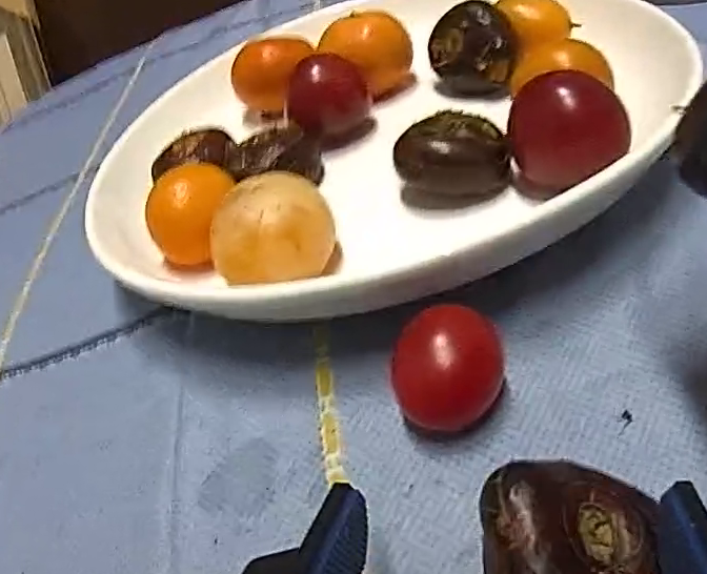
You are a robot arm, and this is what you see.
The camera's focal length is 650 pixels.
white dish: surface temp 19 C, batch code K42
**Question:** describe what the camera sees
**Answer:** A white oval plate of small orange, red, pale and dark brown fruits sits on a blue tablecloth, with a red fruit and a dark brown one in front of it near the gripper jaws.

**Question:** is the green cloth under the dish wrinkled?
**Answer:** the cloth is blue, not green

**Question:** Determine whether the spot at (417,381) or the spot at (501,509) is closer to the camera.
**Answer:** The spot at (501,509) sits closer.

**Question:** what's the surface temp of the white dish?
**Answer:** 19 C

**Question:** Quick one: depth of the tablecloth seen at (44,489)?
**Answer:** Roughly 19.9 cm from the viewpoint.

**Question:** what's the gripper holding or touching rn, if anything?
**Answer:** maybe the dark brown fruit between its jaws, contact isn't clear

